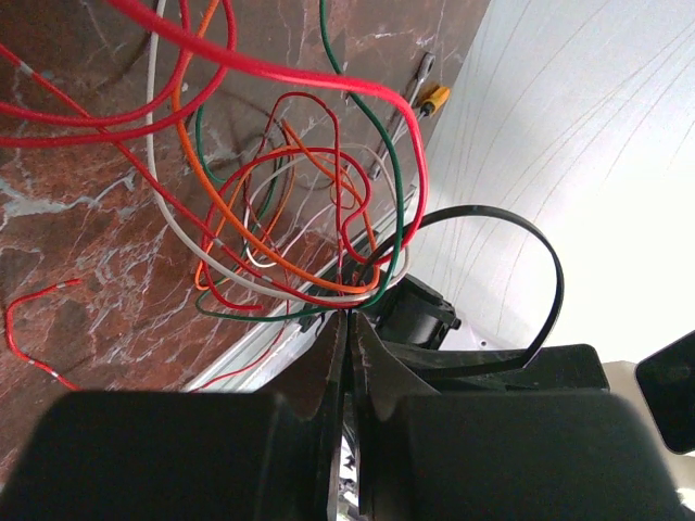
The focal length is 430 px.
Prompt: Determine whether point <118, 382> is positioned farther from the camera than point <648, 269>.
Response: no

Prompt: How much distance separates the camera from point <153, 317>?
Response: 8.3 inches

Prompt: distance from point <118, 382> to point <99, 345>?
Response: 1.5 inches

Prompt: Say the depth of point <153, 334>.
Response: 8.6 inches

Prompt: Taking depth into account, what's the distance between point <368, 361> and point <648, 296>?
Response: 30.4 inches

Prompt: Measure point <648, 269> to point <153, 317>, straight line.
Response: 29.1 inches

